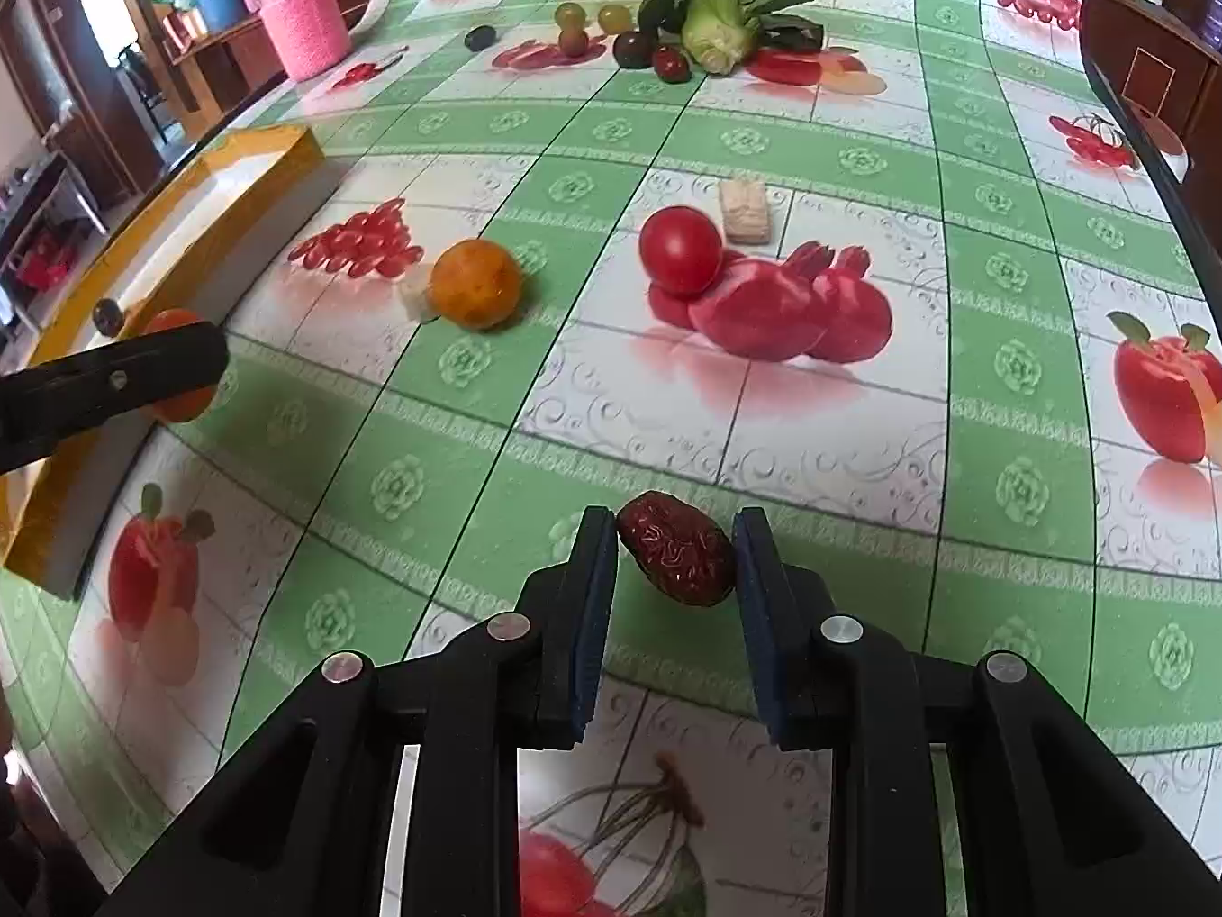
For a time-of-flight sensor at the lens, would the red tomato @ column 679, row 243 or the dried red date return its echo later? Pick the dried red date or the red tomato @ column 679, row 243.
A) the red tomato B) the dried red date
A) the red tomato
Stretching a string straight from the camera to each, which of the dried red date or the red tomato @ column 679, row 243 needs more string?
A) the red tomato B) the dried red date
A) the red tomato
If this photo were turned upside down, which would then appear lower in it: the dried red date or the red tomato @ column 679, row 243?
A) the dried red date B) the red tomato
B) the red tomato
